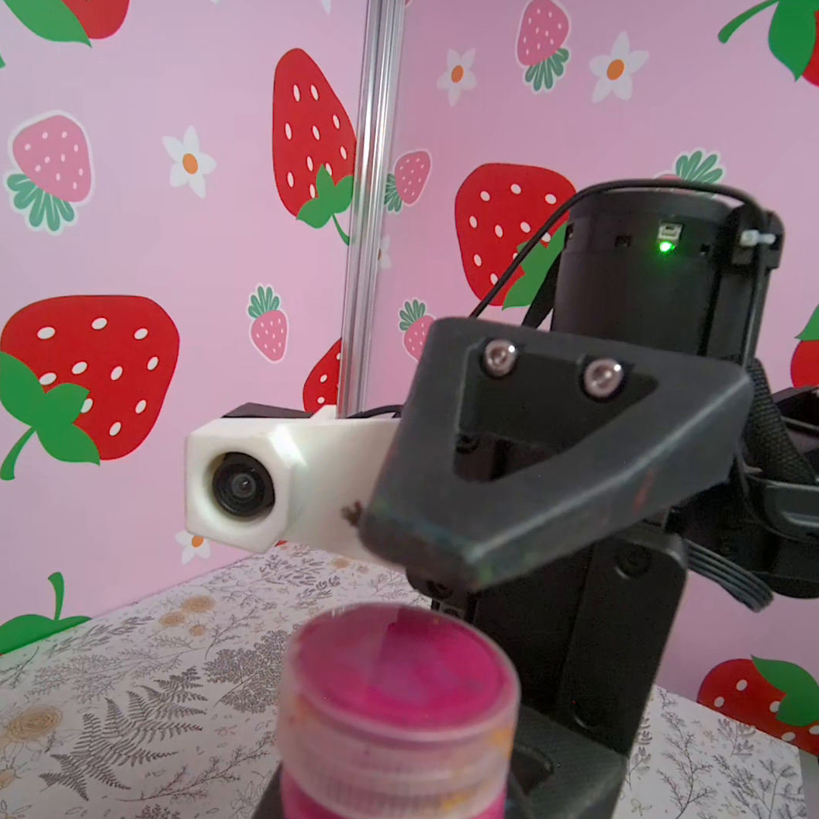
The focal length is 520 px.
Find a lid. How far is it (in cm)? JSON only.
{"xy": [383, 721], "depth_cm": 6.5}
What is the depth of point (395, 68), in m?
0.73
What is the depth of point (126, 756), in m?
0.45
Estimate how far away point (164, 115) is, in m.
0.55
